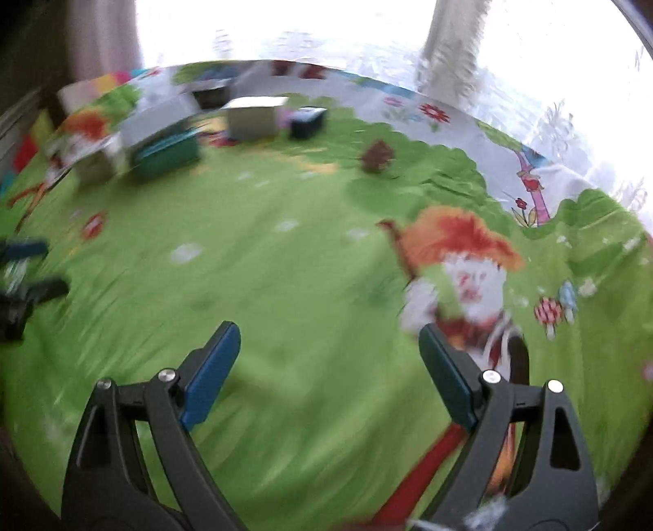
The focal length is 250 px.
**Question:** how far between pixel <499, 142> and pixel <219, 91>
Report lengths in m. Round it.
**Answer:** 0.43 meters

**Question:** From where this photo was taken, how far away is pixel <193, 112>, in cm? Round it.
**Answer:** 21 centimeters

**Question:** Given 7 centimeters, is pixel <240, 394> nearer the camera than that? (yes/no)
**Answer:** no

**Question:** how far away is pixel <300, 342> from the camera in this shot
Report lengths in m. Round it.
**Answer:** 0.12 meters

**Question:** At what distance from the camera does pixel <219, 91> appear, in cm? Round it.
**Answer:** 30 centimeters

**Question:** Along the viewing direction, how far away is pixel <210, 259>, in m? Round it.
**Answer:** 0.15 meters

